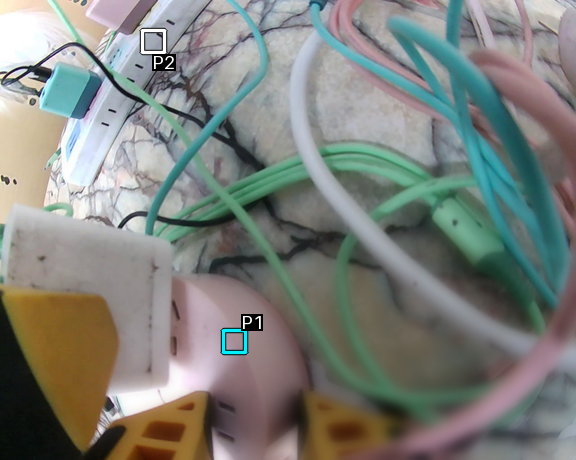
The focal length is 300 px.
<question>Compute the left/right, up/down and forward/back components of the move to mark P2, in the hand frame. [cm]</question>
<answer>8 centimetres to the left, 13 centimetres up, 17 centimetres forward</answer>
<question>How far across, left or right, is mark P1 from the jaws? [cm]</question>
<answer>1 centimetre to the left</answer>
